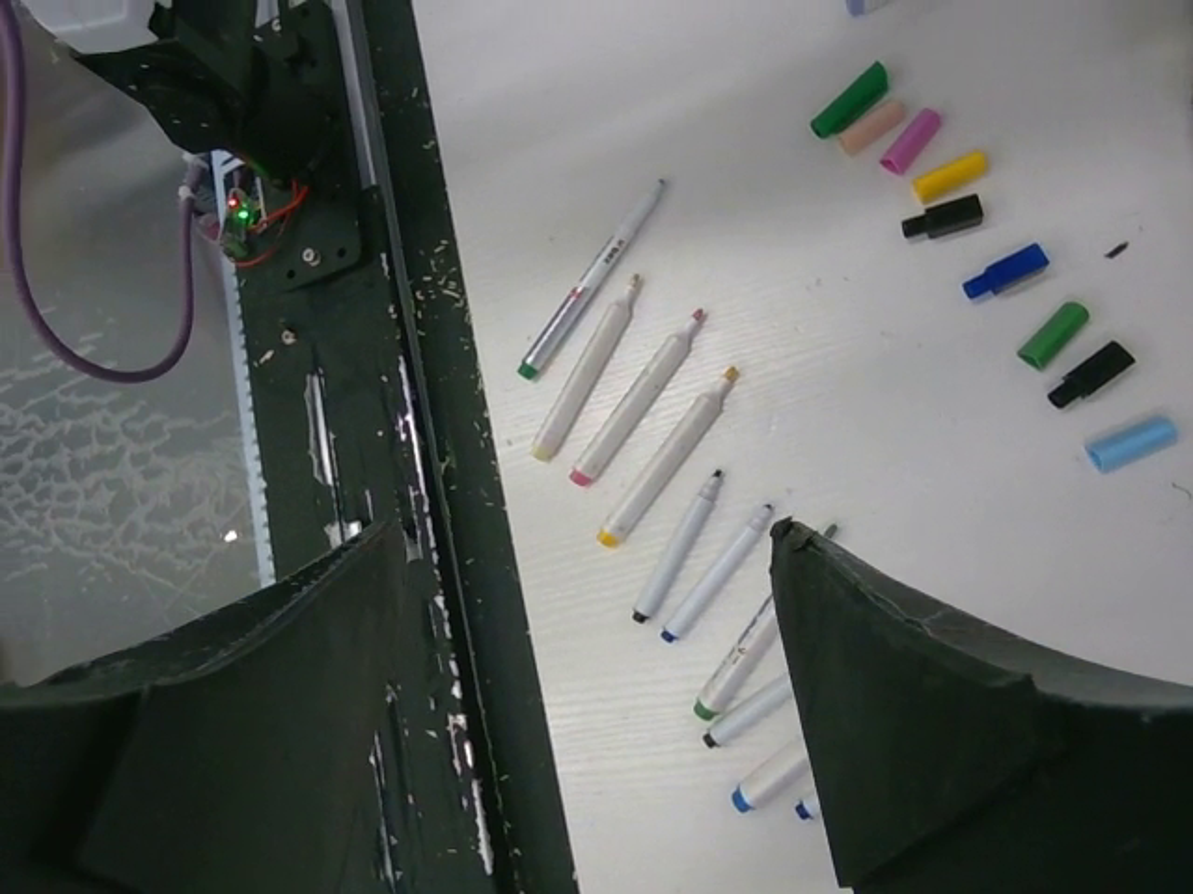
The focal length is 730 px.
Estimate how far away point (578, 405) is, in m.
0.394
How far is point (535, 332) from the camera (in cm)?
41.1
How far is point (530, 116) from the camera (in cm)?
42.9
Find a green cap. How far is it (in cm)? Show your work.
Pixel: (1070, 317)
Edge pixels: (1029, 361), (1082, 306)
Apparent span = sqrt((1082 - 1029)^2 + (361 - 306)^2) = 76 px
True span: about 3.2 cm
Distance = focal length * true span / apparent span = 730 * 3.2 / 76 = 30.7 cm
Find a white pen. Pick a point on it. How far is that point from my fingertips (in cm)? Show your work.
Where the fingertips would meet: pixel (587, 531), depth: about 14.9 cm
White pen: pixel (616, 321), depth: about 38.7 cm
Ahead = object depth - fingertip depth = 38.7 - 14.9 = 23.8 cm
Right of the fingertips: about 1.2 cm
Down from the fingertips: about -8.5 cm
Distance = sqrt(ahead^2 + right^2 + down^2) = sqrt(23.8^2 + 1.2^2 + (-8.5)^2) = 25.3 cm
